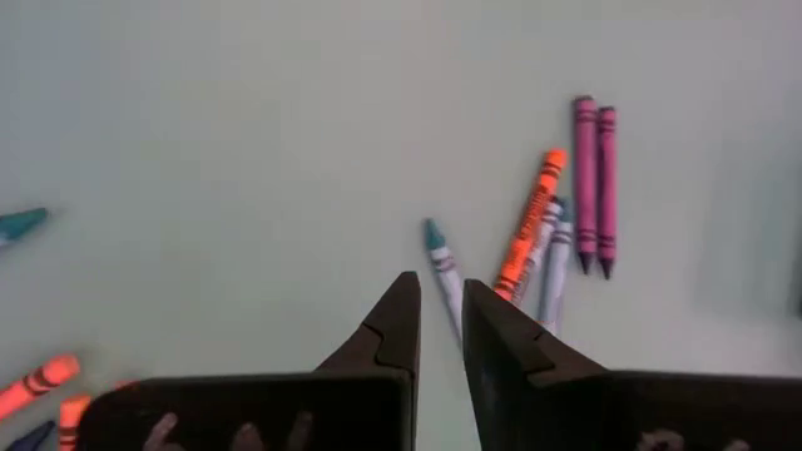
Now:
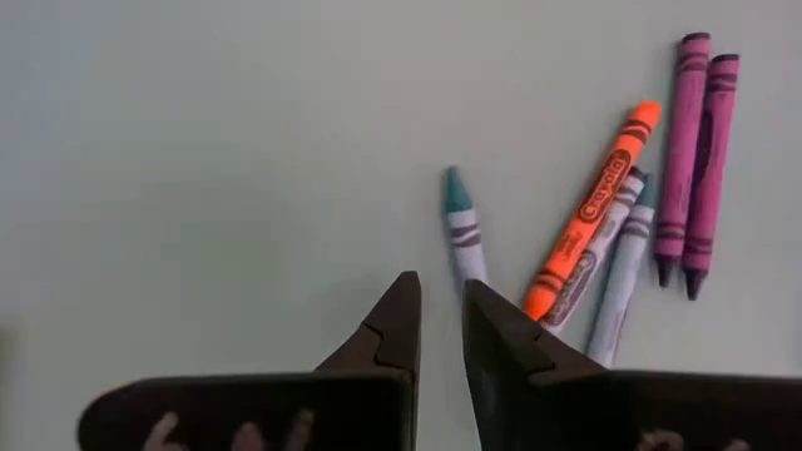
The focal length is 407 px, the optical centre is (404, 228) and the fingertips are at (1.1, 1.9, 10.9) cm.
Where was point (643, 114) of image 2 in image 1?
[553, 158]
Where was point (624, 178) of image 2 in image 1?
[546, 205]
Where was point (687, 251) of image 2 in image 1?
[599, 247]
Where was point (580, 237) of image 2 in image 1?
[521, 251]
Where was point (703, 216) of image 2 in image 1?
[607, 221]
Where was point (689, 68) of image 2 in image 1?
[582, 120]
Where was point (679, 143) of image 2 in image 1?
[583, 174]
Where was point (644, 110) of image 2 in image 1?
[553, 156]
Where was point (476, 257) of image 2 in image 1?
[453, 277]
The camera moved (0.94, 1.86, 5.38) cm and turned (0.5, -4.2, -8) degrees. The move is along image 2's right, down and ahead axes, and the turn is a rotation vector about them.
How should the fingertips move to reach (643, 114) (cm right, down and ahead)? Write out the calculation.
Match in image 1: (553, 158)
Lens distortion: small
Without the rotation = (553, 158) rotated by (-0.5, 4.2, 8) degrees = (596, 184)
Shift in y = 184 - 114 = 70 px
Pixels from centre = 184 - 228 = -44 px
Depth = (focal length * move down - pixels from centre * move ahead) / shift = (407 * 1.86 - (-44) * 5.38) / 70 = (757.02 - (-236.72)) / 70 = 993.74 / 70 = 14.2 cm
Right of the camera = (x - centre x) * depth / focal length = (643 - 404) * 14.2 / 407 = 8.3 cm
Down from the camera = (y - centre y) * depth / focal length = (114 - 228) * 14.2 / 407 = -4.0 cm
Offset = (right, down, depth) - fingertips = (8.3, -4.0, 14.2) - (1.1, 1.9, 10.9) = (7.2, -5.9, 3.3) cm
If I closed now, would that point be between the fingertips? no
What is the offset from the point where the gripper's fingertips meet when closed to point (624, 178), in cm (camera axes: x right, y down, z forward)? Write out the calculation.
Match in image 1: (546, 205)
Lens distortion: small
Without the rotation = (546, 205) rotated by (-0.5, 4.2, 8) degrees = (582, 231)
Shift in y = 231 - 178 = 53 px
Pixels from centre = 231 - 228 = 3 px
Depth = (focal length * move down - pixels from centre * move ahead) / shift = (407 * 1.86 - 3 * 5.38) / 53 = (757.02 - 16.14) / 53 = 740.88 / 53 = 14.0 cm
Right of the camera = (x - centre x) * depth / focal length = (624 - 404) * 14.0 / 407 = 7.6 cm
Down from the camera = (y - centre y) * depth / focal length = (178 - 228) * 14.0 / 407 = -1.7 cm
Offset = (right, down, depth) - fingertips = (7.6, -1.7, 14.0) - (1.1, 1.9, 10.9) = (6.5, -3.6, 3.1) cm
If I closed now, would that point be between the fingertips? no
